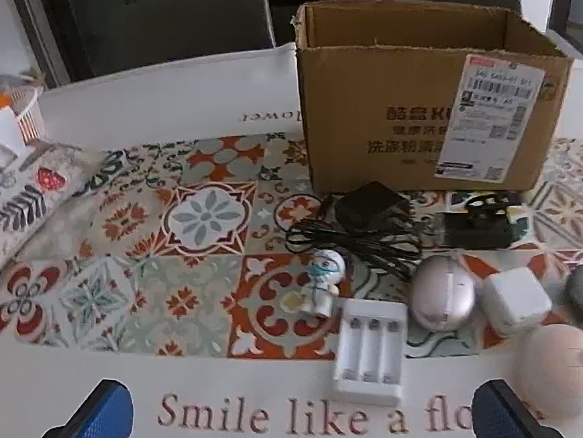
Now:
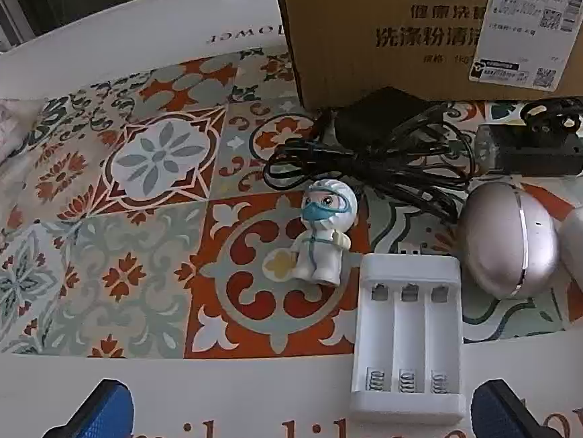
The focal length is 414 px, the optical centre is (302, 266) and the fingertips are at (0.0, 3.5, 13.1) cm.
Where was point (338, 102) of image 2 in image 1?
[339, 189]
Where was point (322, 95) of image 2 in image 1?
[327, 183]
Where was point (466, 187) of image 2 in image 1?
[419, 257]
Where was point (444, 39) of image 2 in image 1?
[416, 148]
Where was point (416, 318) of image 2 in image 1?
[377, 340]
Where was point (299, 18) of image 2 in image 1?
[314, 130]
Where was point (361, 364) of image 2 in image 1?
[340, 366]
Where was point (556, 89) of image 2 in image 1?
[503, 181]
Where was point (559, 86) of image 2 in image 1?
[506, 178]
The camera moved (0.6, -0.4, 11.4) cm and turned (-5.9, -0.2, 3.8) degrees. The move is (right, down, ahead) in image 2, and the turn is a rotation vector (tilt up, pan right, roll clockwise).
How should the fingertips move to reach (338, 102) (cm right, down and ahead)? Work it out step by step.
In image 1: (339, 189)
Lens distortion: too large to triangulate
Depth ≈ 26.6 cm
Right of the camera ≈ 2.5 cm
Down from the camera ≈ -11.2 cm
Offset = (right, down, depth) - fingertips = (2.5, -11.2, 26.6) - (0.0, 3.5, 13.1) = (2.5, -14.7, 13.5) cm
Between the fingers? no
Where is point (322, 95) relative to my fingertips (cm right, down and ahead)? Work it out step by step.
In image 1: (327, 183)
Lens distortion: too large to triangulate
Depth ≈ 26.2 cm
Right of the camera ≈ 1.4 cm
Down from the camera ≈ -11.6 cm
Offset = (right, down, depth) - fingertips = (1.4, -11.6, 26.2) - (0.0, 3.5, 13.1) = (1.4, -15.1, 13.1) cm
Between the fingers? no
